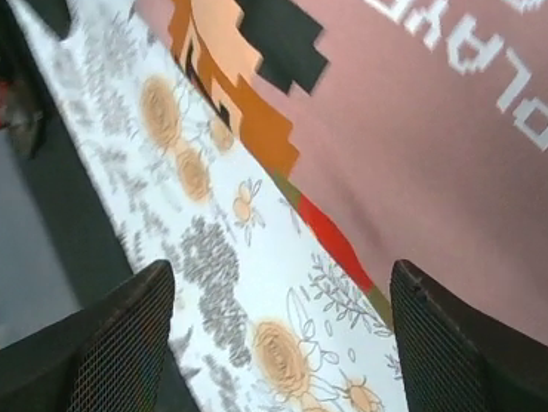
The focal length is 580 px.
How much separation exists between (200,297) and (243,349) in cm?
4.2

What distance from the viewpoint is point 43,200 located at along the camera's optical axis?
20.02 inches

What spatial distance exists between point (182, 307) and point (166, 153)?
97mm

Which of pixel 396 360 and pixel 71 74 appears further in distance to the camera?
pixel 71 74

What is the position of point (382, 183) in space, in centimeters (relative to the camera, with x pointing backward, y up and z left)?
(-17.5, 0.7, -3.3)

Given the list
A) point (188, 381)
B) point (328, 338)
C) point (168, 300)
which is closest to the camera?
point (168, 300)

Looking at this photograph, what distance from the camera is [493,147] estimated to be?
149mm

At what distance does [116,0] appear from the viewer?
0.327 m

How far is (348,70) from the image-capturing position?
0.552ft

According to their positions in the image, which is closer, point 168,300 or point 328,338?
point 168,300

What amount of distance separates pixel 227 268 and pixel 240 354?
1.96 inches

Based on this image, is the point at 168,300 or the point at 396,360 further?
the point at 396,360

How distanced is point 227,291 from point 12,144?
315 mm

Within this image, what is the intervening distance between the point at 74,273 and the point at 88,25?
218mm

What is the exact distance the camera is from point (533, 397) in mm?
65

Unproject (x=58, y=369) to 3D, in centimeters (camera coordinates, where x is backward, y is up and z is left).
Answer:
(-8.1, -2.3, 3.0)

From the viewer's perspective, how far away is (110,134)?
37.4 cm

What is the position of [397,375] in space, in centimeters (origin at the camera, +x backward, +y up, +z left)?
(-23.2, -6.8, -4.9)

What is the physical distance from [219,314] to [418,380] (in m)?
0.218

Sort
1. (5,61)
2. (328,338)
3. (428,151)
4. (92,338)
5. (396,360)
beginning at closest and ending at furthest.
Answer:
(92,338) < (428,151) < (396,360) < (328,338) < (5,61)

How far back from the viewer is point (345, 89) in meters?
0.171

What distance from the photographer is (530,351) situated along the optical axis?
87 millimetres

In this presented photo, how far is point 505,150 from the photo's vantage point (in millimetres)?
147
